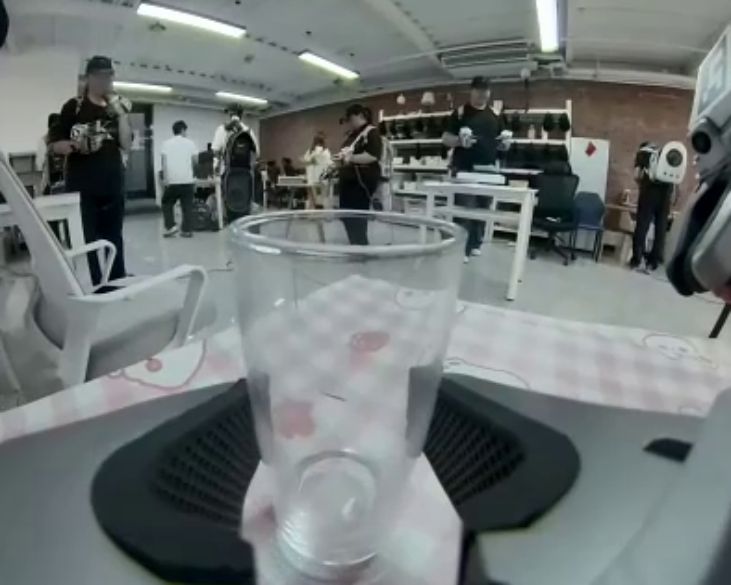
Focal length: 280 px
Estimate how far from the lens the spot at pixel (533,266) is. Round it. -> Looks like 272 cm.
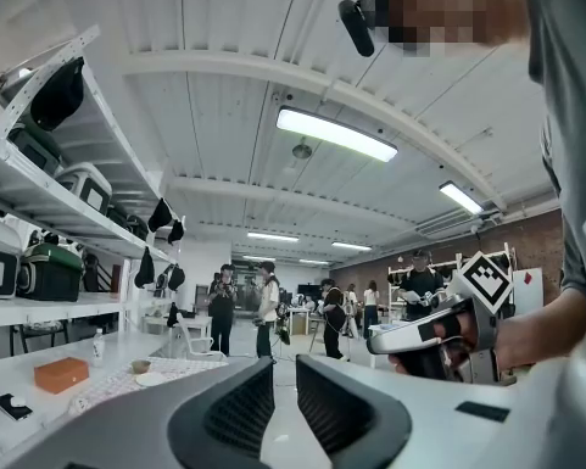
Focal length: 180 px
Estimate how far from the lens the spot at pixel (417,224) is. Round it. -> Looks like 396 cm.
